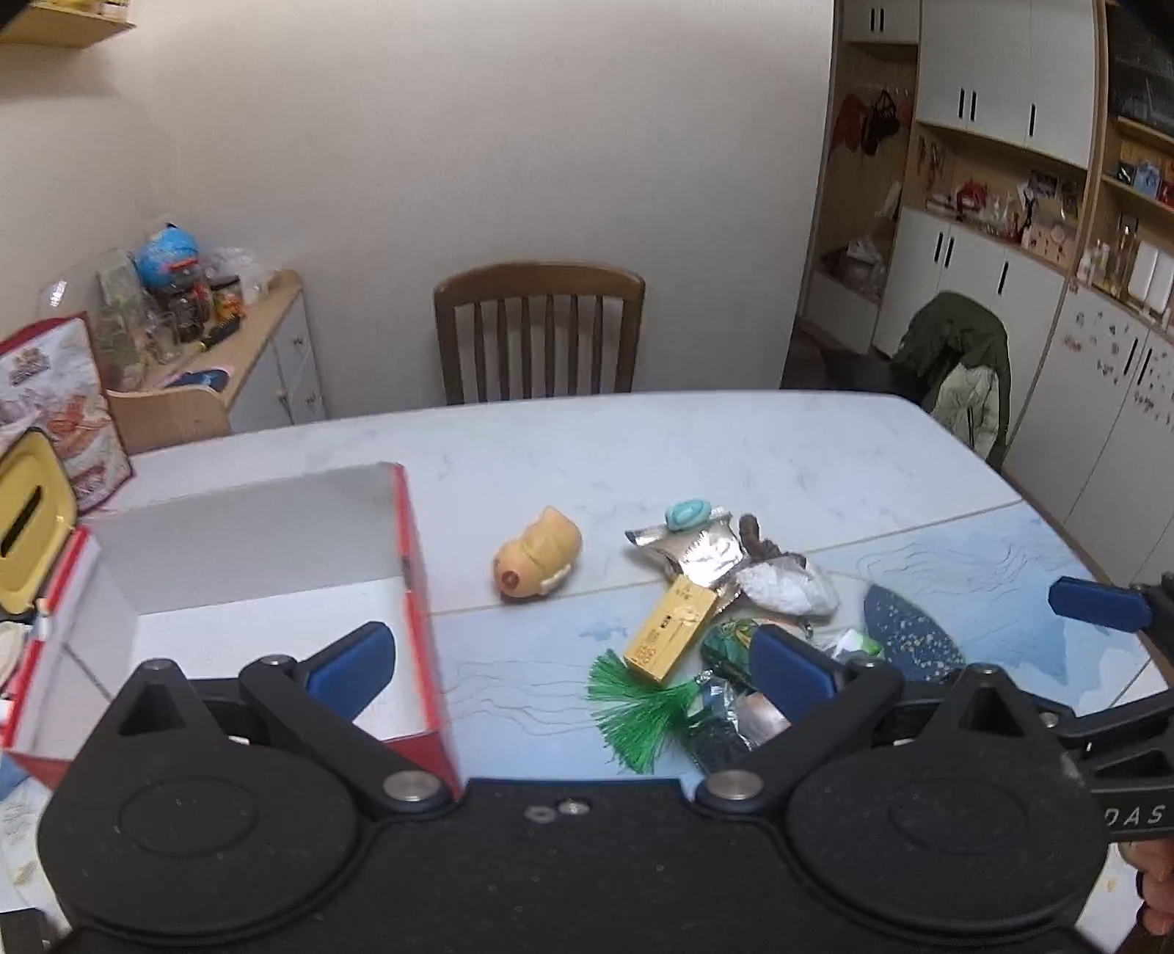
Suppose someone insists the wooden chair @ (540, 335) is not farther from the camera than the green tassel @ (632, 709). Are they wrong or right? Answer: wrong
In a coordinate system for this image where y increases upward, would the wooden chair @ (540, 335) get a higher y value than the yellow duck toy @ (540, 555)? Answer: yes
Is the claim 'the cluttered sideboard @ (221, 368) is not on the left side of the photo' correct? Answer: no
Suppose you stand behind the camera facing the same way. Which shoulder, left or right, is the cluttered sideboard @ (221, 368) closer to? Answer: left
